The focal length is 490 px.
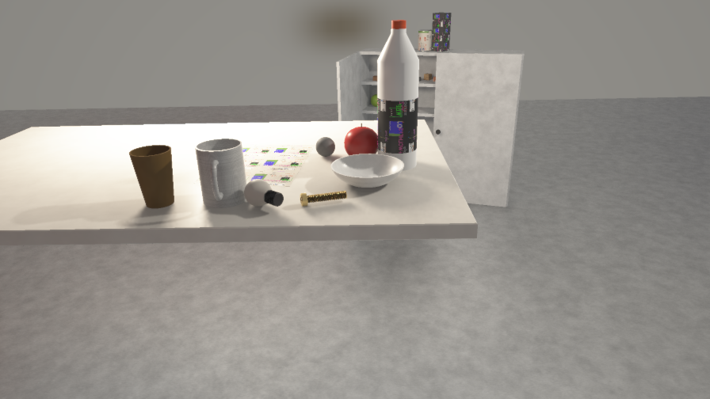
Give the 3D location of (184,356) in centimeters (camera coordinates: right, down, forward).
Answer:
(-59.2, 54.5, 171.4)

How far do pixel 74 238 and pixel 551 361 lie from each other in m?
1.472

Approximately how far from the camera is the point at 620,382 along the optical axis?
1559 millimetres

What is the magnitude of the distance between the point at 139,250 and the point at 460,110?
1812 mm

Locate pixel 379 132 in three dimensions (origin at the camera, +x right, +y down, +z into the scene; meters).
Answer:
(0.053, -0.147, 1.087)

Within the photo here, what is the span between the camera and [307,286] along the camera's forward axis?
82.75 inches

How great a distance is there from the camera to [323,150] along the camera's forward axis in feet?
3.838

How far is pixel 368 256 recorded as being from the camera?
232.8 cm

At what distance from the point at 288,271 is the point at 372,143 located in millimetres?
1234

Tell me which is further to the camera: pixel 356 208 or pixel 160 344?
pixel 160 344

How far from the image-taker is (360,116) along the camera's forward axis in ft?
9.460

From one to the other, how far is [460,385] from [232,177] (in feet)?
3.491

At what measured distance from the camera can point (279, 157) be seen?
3.938 feet

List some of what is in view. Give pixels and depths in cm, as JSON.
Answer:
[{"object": "bottle", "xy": [398, 97], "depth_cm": 102.9}, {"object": "bulb", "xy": [261, 194], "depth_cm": 89.4}, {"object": "mug", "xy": [221, 172], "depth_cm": 89.7}, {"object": "bolt", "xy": [322, 197], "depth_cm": 92.4}]

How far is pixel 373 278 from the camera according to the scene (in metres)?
2.154

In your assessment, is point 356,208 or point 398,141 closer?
point 356,208

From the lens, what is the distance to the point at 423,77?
285.7cm

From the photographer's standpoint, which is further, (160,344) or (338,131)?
(160,344)
